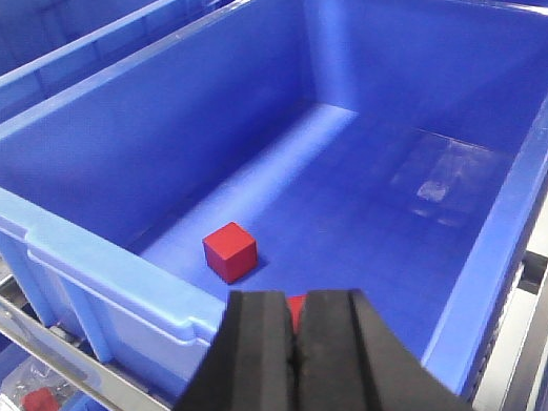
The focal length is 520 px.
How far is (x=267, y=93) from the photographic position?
64.8cm

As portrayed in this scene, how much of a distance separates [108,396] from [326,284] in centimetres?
20.5

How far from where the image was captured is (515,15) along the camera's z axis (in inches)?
20.46

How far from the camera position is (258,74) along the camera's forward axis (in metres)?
0.62

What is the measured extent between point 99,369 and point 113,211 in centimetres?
14.3

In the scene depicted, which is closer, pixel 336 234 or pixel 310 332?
pixel 310 332

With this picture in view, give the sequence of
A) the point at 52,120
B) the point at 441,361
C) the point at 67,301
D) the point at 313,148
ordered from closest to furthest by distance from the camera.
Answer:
the point at 441,361, the point at 67,301, the point at 52,120, the point at 313,148

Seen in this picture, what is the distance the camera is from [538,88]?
54.7cm

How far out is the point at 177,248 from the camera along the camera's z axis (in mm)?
522

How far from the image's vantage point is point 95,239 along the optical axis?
29.9cm

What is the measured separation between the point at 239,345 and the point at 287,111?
2.063 ft

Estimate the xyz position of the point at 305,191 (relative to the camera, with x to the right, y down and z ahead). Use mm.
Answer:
(35, -15, 580)

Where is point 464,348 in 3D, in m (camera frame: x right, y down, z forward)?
(0.084, 0.063, 0.232)

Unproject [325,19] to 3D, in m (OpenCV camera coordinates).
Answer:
(0.064, -0.232, 0.642)

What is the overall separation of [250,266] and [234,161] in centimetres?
17.4

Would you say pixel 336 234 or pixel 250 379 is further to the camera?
pixel 336 234

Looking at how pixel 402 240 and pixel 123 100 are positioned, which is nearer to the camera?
pixel 123 100

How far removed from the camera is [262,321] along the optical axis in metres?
0.10

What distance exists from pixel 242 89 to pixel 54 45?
0.38 meters

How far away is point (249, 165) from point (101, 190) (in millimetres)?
195

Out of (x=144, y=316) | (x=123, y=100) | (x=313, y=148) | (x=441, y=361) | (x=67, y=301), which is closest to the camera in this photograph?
(x=441, y=361)

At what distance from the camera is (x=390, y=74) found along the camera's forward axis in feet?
2.08

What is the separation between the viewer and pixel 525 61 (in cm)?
54.0
